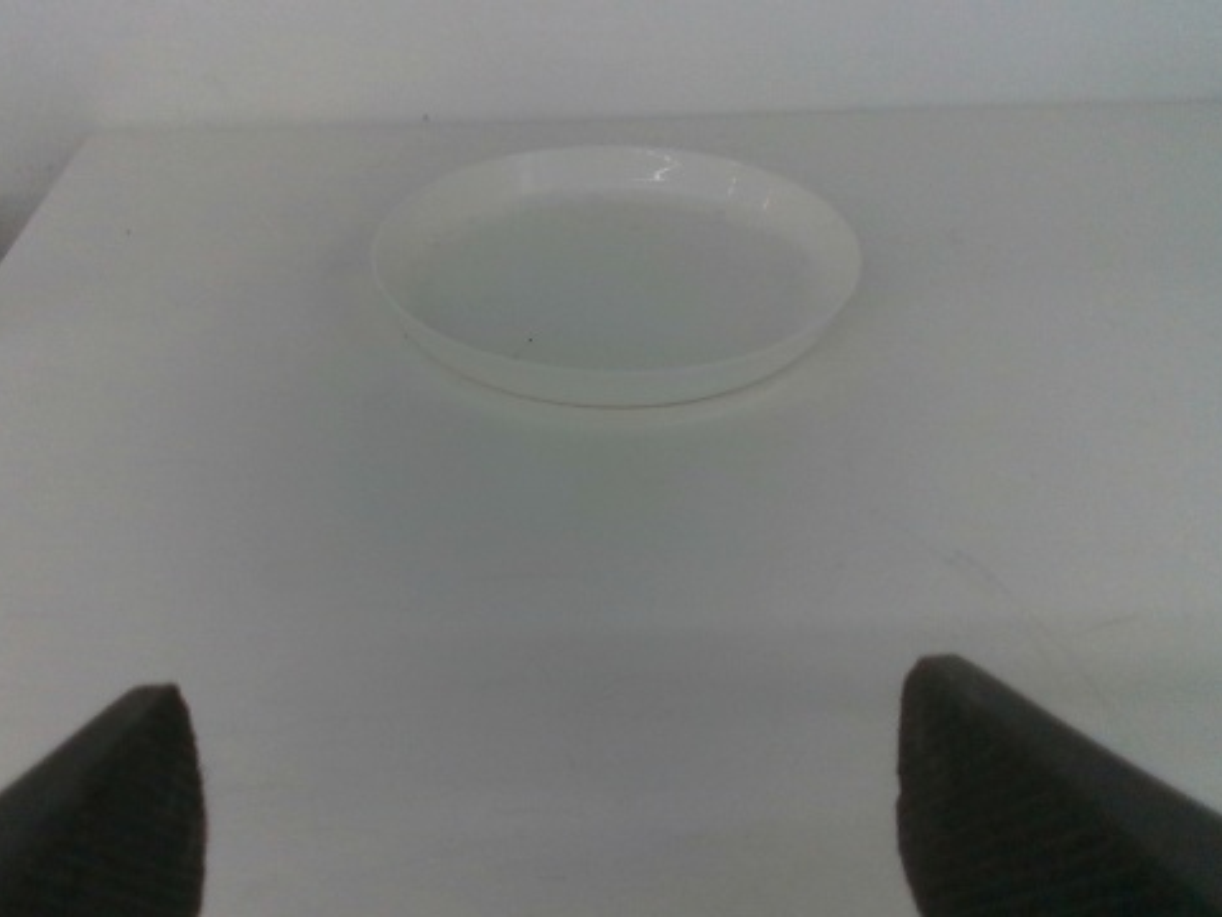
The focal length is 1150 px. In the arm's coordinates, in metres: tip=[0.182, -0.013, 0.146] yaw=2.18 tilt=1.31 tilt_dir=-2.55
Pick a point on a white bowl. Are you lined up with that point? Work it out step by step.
White bowl: at (617, 271)
Going straight down, the gripper lands: below the image
Error right in the image ≈ 0.040 m
Error up in the image ≈ 0.340 m
Image right, in the arm's axes = (cos(yaw), sin(yaw)) = (cos(2.18), sin(2.18)) = (-0.572, 0.820)
Image up, in the arm's axes = (-sin(yaw), cos(yaw)) = (-0.820, -0.572)
Move = error right × image right + error up × image up = 0.040 × (-0.572, 0.820) + 0.340 × (-0.820, -0.572) = (-0.302, -0.162) m
Goal = tip + move = (0.182, -0.013) + (-0.302, -0.162) = (-0.120, -0.175) m
Length of the move = √((-0.302)² + (-0.162)²) = 0.343 m
Lined up (within 0.02 m)? 0.343 ≥ 0.02, so no
